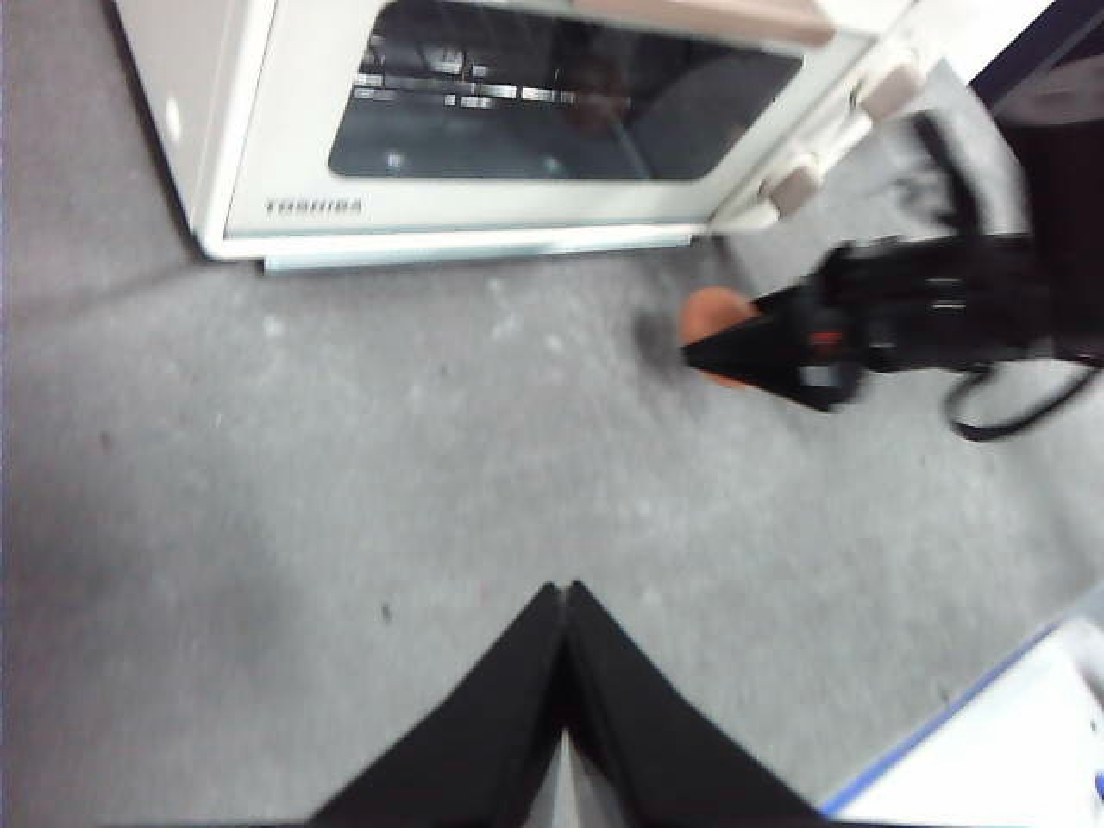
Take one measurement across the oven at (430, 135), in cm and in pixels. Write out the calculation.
Actual span: about 37.5 cm
Opposite edges: (157, 135), (861, 135)
Span in pixels = 861 - 157 = 704 px
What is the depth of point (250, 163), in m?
0.290
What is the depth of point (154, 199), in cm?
35.8
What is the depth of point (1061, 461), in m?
0.641
